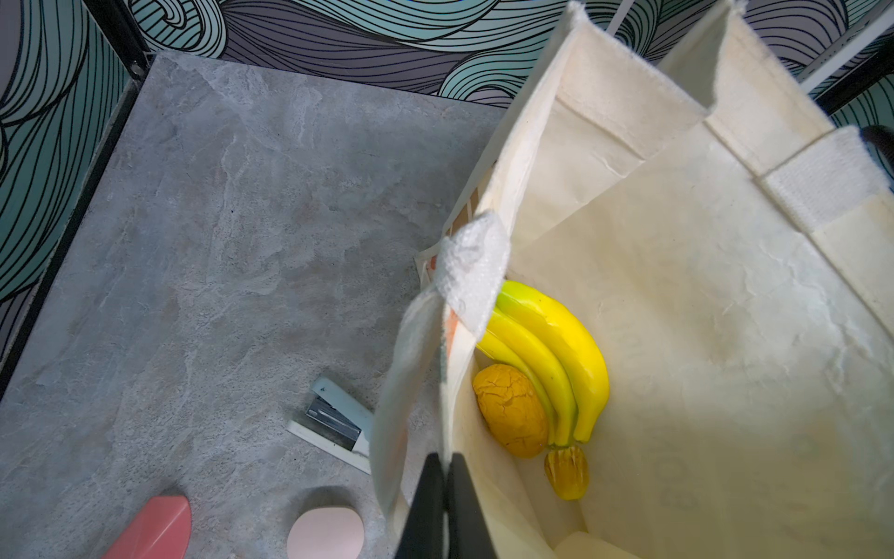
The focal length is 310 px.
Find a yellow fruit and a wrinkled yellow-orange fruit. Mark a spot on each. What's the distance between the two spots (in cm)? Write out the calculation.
Yellow fruit: at (526, 305), depth: about 29.0 cm
Wrinkled yellow-orange fruit: at (510, 406), depth: about 30.4 cm
Offset across the image: about 9.3 cm
Depth offset = 30.4 - 29.0 = 1.4 cm
Total distance = sqrt(offset across the image^2 + depth offset^2) = sqrt(9.3^2 + 1.4^2) = 9.4 cm
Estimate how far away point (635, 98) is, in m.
0.13
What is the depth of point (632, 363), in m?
0.27
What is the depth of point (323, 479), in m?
0.29
